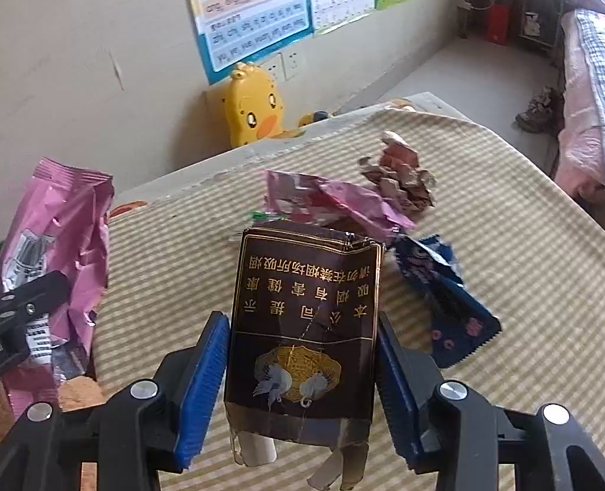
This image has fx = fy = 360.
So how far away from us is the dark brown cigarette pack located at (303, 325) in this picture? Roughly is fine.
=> 11cm
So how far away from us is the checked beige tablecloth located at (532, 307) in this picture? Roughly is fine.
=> 28cm
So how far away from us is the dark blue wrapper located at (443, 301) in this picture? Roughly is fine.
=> 26cm
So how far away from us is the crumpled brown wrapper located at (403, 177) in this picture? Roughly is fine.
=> 34cm
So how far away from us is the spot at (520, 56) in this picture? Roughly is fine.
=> 173cm
